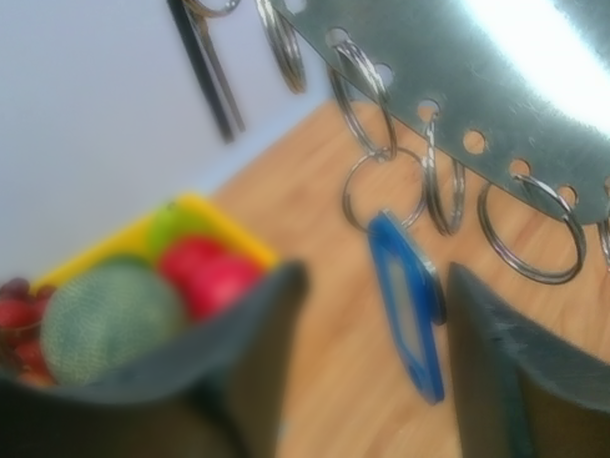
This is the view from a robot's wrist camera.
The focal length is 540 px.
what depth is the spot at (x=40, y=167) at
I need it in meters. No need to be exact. 0.65 m.
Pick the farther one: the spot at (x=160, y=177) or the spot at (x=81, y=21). The spot at (x=160, y=177).
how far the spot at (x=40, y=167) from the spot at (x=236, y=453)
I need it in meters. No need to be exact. 0.65 m.
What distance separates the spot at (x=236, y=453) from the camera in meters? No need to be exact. 0.09 m.
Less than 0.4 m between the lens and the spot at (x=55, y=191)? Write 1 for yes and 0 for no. 0
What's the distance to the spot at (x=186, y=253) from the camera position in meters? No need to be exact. 0.56 m.
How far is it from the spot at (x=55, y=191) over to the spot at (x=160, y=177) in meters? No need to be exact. 0.14 m.
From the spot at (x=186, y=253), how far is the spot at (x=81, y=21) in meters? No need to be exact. 0.32 m.
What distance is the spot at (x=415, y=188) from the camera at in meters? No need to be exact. 0.64 m.
